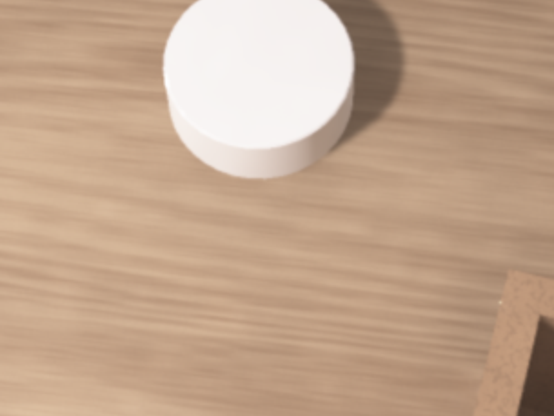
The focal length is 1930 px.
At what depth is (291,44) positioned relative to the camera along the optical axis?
1.887 ft

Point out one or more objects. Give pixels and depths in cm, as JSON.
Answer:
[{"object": "cylinder", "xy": [260, 79], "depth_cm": 57.1}]

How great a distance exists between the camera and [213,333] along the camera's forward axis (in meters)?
0.562

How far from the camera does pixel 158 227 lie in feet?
1.890

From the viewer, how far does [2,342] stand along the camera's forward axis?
0.562 metres

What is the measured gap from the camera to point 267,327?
56.3 cm

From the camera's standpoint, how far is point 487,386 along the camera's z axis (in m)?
0.476

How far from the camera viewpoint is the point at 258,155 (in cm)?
56.6
